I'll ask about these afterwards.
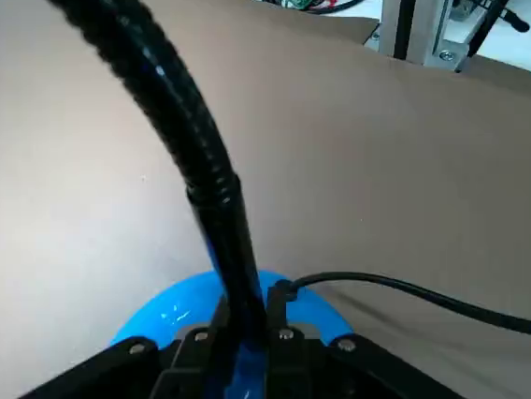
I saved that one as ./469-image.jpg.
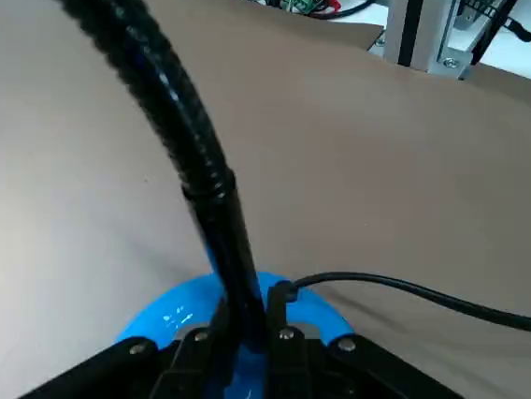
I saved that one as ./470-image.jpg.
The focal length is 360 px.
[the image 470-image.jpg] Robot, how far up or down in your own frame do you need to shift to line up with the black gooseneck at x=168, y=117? 7.5cm up
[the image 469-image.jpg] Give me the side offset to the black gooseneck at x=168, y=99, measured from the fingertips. 0.9cm left
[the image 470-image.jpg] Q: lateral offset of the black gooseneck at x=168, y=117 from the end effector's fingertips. 1.0cm left
